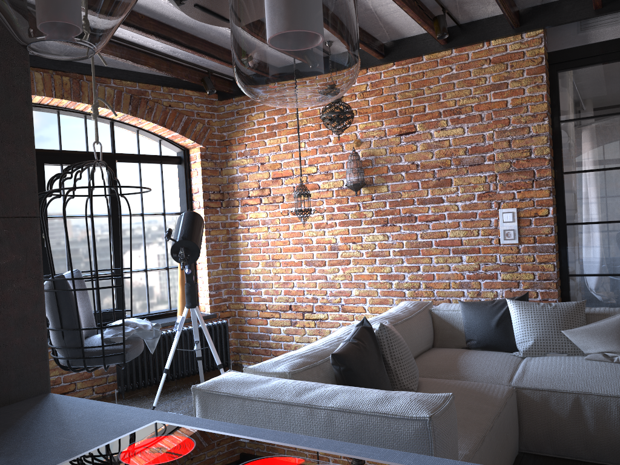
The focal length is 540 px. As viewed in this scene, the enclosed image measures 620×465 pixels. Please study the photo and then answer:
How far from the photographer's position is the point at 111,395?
441 centimetres

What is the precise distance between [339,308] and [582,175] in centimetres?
217

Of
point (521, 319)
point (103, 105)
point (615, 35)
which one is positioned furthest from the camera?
point (103, 105)

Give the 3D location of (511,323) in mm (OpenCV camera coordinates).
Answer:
(1312, 570, 3489)

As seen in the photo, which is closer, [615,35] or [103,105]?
[615,35]

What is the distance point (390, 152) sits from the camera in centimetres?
438

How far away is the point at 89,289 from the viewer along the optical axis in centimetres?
275

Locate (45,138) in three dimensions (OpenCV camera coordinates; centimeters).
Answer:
(-1892, -699, 3844)

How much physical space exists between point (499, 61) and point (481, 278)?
1603 millimetres

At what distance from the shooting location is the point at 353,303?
4.61m

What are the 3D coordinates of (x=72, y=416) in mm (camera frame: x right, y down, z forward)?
(-574, 438, 1301)

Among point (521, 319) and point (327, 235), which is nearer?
point (521, 319)

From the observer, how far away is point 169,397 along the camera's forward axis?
4264 millimetres

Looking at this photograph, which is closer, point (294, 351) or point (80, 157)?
point (294, 351)

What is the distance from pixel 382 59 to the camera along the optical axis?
4331 millimetres

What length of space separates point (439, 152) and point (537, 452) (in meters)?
2.25

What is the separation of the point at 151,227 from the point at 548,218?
39.8 meters

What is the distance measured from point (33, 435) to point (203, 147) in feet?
13.6

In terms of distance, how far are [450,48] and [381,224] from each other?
1.46m

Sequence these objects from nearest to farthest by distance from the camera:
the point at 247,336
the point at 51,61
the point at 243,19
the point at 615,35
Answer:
1. the point at 243,19
2. the point at 615,35
3. the point at 51,61
4. the point at 247,336

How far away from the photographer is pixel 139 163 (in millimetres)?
4993

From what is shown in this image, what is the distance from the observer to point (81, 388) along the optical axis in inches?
170

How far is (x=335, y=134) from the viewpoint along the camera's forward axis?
4.63m
